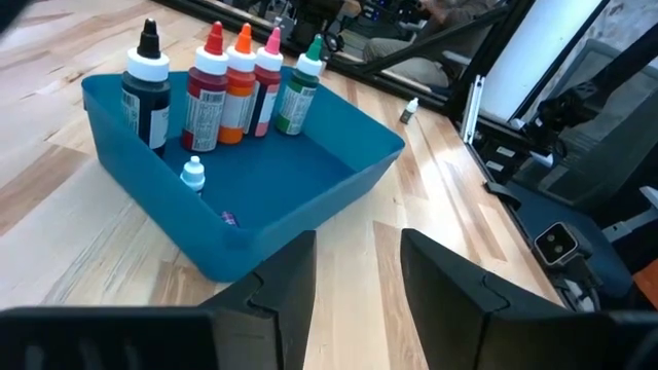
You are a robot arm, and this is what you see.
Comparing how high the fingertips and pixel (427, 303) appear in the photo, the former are higher.
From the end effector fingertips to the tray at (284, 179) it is 26 cm.
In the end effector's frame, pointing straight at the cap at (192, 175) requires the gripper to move down.
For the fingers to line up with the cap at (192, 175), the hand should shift 12 cm left.
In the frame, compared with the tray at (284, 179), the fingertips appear lower.
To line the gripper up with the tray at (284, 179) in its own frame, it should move 6 cm left and 6 cm down.
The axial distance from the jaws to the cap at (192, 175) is 14 cm.
